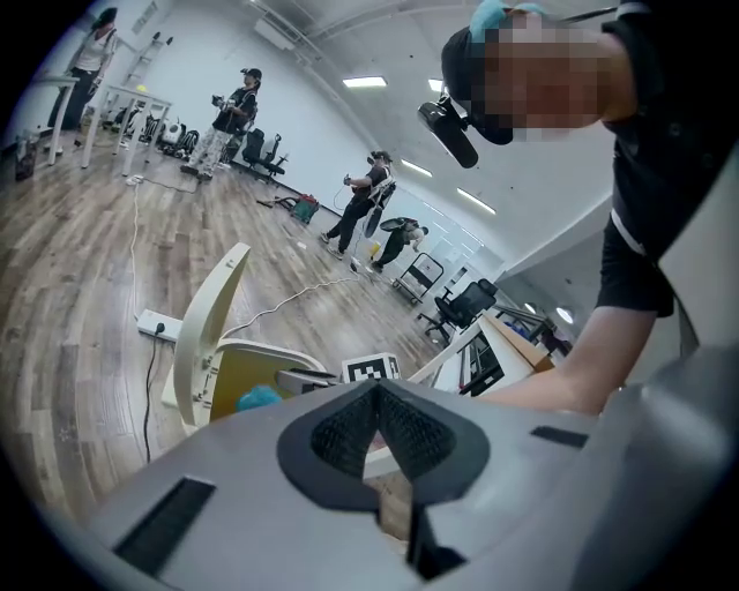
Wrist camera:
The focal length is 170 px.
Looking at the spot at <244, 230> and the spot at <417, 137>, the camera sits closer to the spot at <244, 230>.
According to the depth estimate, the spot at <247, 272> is 103 cm from the camera.
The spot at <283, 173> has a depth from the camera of 372 cm.
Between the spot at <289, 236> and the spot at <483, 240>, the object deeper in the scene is the spot at <483, 240>.
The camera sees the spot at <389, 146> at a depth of 476 cm.
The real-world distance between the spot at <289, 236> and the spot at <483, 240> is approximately 549 cm.
